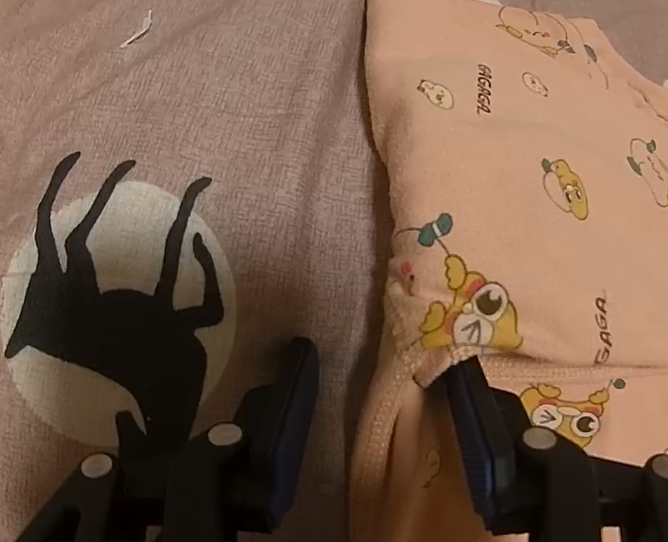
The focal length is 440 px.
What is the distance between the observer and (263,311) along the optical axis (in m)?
0.11

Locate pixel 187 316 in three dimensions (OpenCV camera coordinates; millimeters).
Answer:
(-37, 12, 106)

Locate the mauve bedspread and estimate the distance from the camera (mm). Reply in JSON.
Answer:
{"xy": [168, 63], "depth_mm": 125}

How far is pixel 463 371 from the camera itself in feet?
0.33

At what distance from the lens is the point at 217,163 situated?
120 millimetres

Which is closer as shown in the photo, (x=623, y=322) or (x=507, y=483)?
(x=507, y=483)

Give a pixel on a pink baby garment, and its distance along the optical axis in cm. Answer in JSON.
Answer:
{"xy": [583, 206], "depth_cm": 12.7}

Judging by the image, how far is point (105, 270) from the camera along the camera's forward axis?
0.341 ft

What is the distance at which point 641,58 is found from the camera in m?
0.21

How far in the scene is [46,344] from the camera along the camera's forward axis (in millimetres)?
94

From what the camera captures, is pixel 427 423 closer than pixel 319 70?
Yes

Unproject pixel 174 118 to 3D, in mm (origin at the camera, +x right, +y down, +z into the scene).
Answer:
(-49, -45, 120)

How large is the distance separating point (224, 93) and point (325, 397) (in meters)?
0.10

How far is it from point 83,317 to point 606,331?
15.2 cm

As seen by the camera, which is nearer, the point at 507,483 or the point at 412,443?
the point at 507,483

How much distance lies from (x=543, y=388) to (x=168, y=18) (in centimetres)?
17.7

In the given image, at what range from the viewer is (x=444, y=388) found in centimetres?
10.9

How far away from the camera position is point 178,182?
11.6 cm
